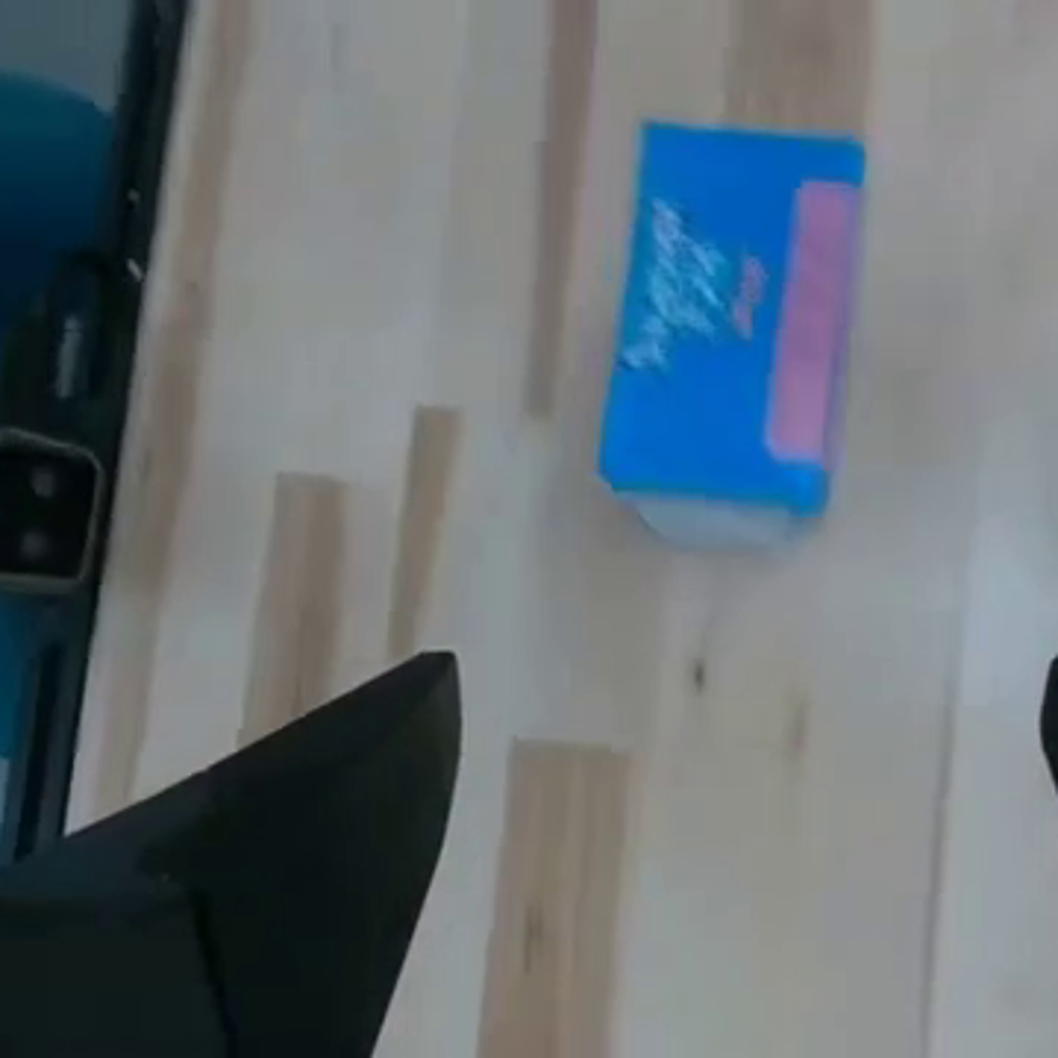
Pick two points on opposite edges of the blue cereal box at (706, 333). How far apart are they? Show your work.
Real size ≈ 4.3 cm
Edges: (620, 324), (845, 350)
Size in pixels = √((845 - 620)² + (350 - 324)²) = 226 px
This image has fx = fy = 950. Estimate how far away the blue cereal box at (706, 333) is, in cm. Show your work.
Depth = focal length × real size / size in pixels = 950 × 4.3 / 226 = 18.1 cm
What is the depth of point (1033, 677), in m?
0.285
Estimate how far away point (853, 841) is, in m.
0.284
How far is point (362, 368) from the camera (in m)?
0.311
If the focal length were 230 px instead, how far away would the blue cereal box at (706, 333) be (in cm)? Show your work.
Depth = focal length × real size / size in pixels = 230 × 4.3 / 226 = 4.4 cm
